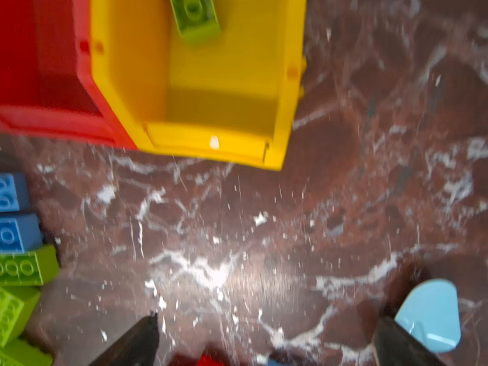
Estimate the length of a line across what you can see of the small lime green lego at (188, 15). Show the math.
True size ≈ 3.1 cm
Endpoints: (175, 19), (214, 8)
Size in pixels = √((214 − 175)² + (19 − 8)²) = 41 px
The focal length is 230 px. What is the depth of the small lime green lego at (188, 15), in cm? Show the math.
Depth = focal length × true size ÷ size in pixels = 230 × 3.1 ÷ 41 = 17.4 cm
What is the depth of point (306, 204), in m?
0.225
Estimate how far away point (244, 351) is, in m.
0.261
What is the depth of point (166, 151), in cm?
18.7
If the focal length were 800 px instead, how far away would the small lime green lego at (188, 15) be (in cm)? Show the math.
Depth = focal length × true size ÷ size in pixels = 800 × 3.1 ÷ 41 = 60.5 cm
